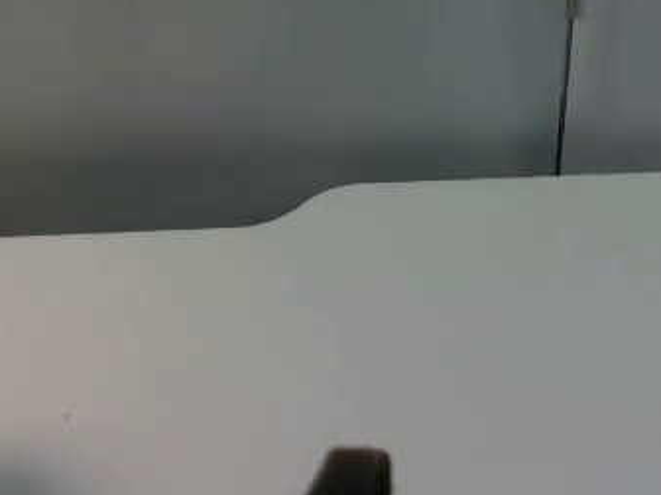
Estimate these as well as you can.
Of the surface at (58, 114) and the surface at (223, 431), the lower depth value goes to the surface at (223, 431).
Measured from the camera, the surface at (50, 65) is 25.7 inches away.
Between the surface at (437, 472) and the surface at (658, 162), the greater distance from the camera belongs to the surface at (658, 162).
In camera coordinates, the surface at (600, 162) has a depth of 26.8 inches.
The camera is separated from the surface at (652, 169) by 26.8 inches.
